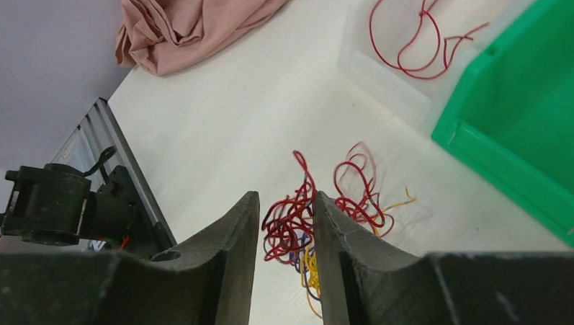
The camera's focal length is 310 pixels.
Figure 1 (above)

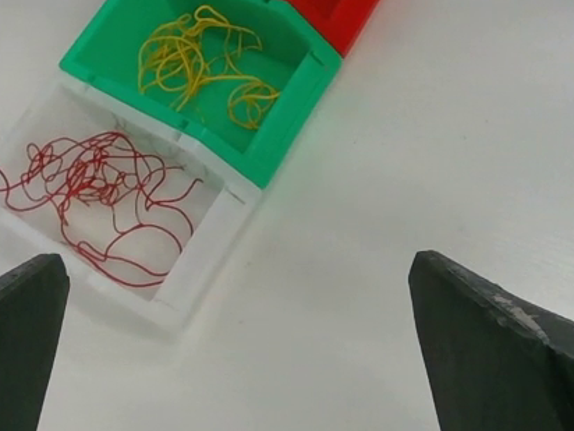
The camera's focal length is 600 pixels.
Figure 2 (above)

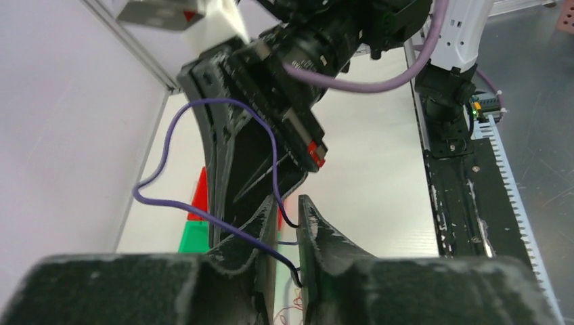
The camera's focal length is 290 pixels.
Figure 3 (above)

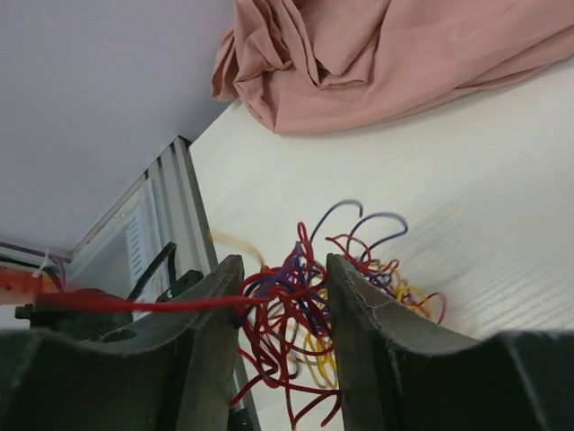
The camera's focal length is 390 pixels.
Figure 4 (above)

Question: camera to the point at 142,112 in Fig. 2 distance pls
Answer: 0.422 metres

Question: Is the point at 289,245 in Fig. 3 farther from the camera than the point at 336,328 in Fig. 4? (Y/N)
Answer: Y

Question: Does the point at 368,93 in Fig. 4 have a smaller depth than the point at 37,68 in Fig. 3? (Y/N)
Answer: Y

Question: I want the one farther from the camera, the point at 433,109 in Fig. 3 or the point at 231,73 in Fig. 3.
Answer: the point at 433,109 in Fig. 3

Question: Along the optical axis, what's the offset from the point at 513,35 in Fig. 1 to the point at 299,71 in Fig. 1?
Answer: 0.185 metres

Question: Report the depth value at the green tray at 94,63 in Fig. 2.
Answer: 0.463 metres

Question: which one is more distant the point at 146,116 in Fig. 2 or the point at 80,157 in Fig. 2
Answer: the point at 80,157 in Fig. 2

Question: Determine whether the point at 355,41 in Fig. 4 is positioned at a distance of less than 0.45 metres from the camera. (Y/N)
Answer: Y

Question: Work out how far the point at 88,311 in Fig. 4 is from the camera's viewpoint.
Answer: 0.259 metres

